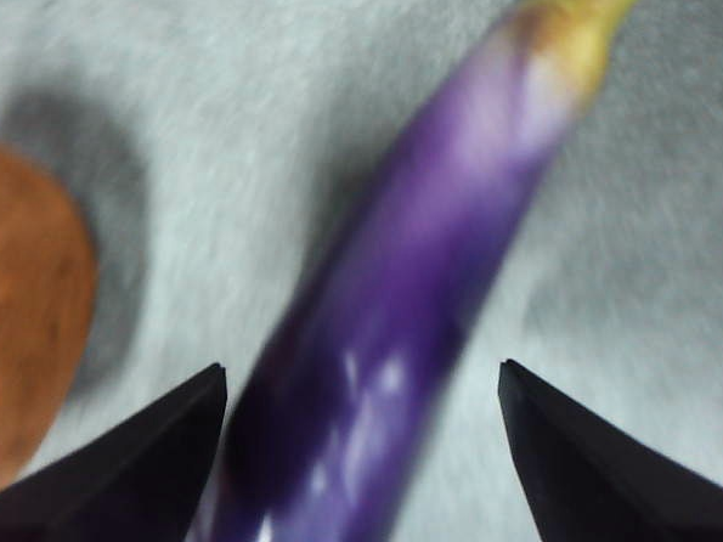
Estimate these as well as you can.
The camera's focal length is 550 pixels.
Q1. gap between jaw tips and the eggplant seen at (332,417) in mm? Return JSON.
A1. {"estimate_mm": 23}

